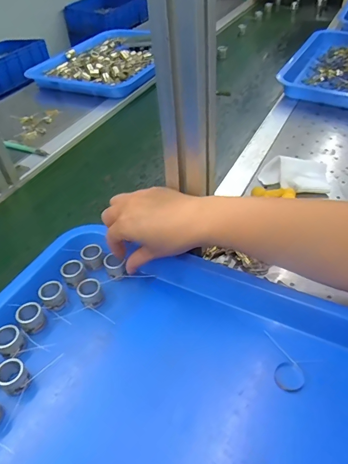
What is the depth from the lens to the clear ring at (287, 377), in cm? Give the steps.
Edge pixels: (273, 377), (304, 377)
Real size across the view ≈ 2.8 cm
Size in the image = 304 - 273 = 31 px
Focal length ≈ 360 px
Distance = focal length · real size / size in the image = 360 · 2.8 / 31 = 32.5 cm
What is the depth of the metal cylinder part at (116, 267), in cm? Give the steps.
Edge pixels: (112, 253), (112, 277)
Real size across the view ≈ 2.8 cm
Size in the image = 277 - 253 = 24 px
Distance = focal length · real size / size in the image = 360 · 2.8 / 24 = 42.0 cm
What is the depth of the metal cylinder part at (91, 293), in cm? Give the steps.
Edge pixels: (84, 279), (98, 306)
Real size across the view ≈ 3.3 cm
Size in the image = √((98 - 84)² + (306 - 279)²) = 30 px
Distance = focal length · real size / size in the image = 360 · 3.3 / 30 = 39.6 cm
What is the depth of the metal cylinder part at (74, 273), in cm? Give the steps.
Edge pixels: (63, 264), (76, 286)
Real size across the view ≈ 3.0 cm
Size in the image = √((76 - 63)² + (286 - 264)²) = 26 px
Distance = focal length · real size / size in the image = 360 · 3.0 / 26 = 41.5 cm
